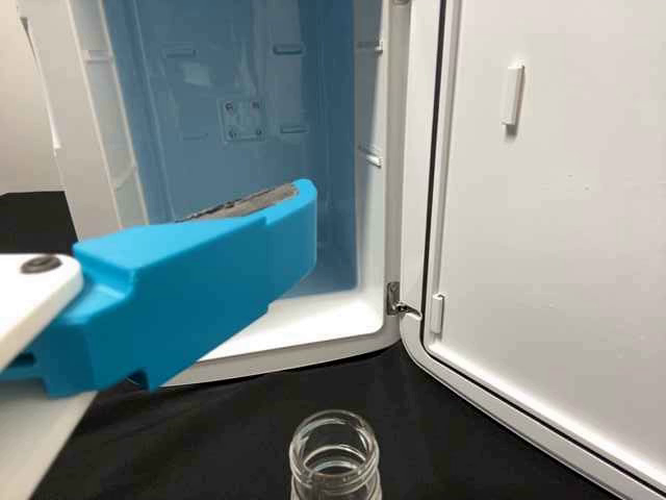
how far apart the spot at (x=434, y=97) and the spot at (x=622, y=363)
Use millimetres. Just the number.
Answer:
209
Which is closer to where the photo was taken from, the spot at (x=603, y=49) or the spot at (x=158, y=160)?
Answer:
spot at (x=603, y=49)
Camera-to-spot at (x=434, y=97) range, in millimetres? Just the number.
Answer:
326
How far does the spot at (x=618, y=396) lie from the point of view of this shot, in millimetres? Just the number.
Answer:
278
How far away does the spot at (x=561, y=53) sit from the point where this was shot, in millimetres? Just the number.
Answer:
255
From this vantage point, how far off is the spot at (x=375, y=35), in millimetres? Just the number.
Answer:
357
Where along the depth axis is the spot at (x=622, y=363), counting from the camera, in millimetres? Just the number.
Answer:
270
